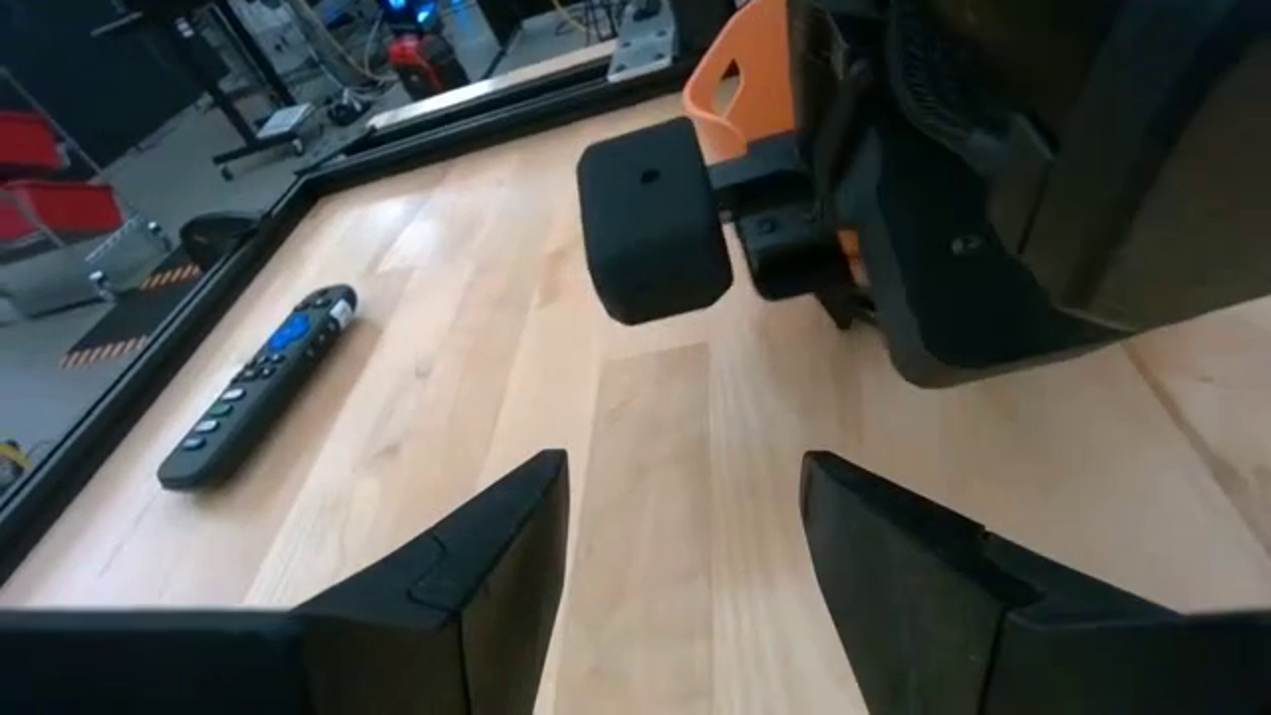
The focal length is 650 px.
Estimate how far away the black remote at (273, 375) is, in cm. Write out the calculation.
True size ≈ 13.5 cm
Opposite edges: (180, 489), (347, 287)
Size in pixels = sqrt((347 - 180)^2 + (489 - 287)^2) = 262 px
Distance = focal length * true size / size in pixels = 650 * 13.5 / 262 = 33.5 cm
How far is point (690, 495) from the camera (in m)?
0.220
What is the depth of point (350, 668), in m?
0.038
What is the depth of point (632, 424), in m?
0.252
